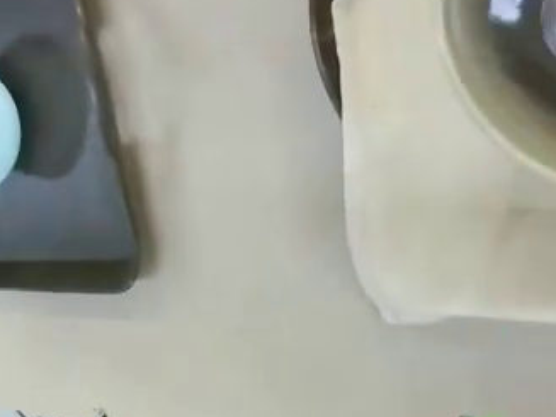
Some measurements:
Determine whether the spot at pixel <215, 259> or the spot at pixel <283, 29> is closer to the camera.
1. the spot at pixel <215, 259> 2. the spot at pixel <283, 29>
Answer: 2
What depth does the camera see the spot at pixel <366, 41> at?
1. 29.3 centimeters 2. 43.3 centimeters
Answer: 1
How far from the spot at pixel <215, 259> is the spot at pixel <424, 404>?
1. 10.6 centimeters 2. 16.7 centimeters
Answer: 2
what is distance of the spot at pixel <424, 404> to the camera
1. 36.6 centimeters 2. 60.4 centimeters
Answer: 1
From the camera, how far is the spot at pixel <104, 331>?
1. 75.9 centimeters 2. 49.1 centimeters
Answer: 2
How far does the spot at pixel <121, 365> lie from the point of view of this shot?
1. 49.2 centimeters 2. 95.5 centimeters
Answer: 1
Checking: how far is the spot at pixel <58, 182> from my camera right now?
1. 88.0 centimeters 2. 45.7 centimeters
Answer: 2
